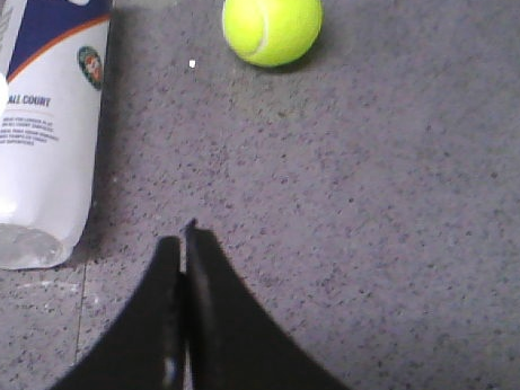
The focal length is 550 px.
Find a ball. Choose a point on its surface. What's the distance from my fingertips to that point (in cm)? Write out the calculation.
Where the fingertips would meet: pixel (188, 274), depth ≈ 11.7 cm
Ball: pixel (272, 7), depth ≈ 34.4 cm
Ahead = object depth - fingertip depth = 34.4 - 11.7 = 22.7 cm
Right of the fingertips ≈ 5.4 cm
Down from the fingertips ≈ -10.5 cm
Total distance = √(ahead² + right² + down²) = √(22.7² + 5.4² + (-10.5)²) = 25.6 cm
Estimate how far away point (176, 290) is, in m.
0.090
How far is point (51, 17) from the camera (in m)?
0.339
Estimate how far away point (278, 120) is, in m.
0.353
